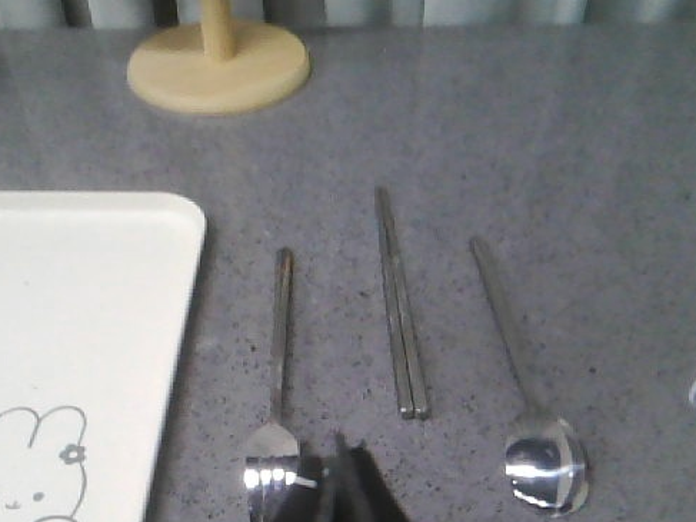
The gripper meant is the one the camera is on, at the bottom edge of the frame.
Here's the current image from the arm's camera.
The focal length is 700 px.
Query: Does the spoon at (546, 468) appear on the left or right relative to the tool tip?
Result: right
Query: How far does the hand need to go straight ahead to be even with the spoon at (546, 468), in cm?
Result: 17.3 cm
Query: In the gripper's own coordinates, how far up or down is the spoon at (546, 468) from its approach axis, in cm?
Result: down by 10.3 cm
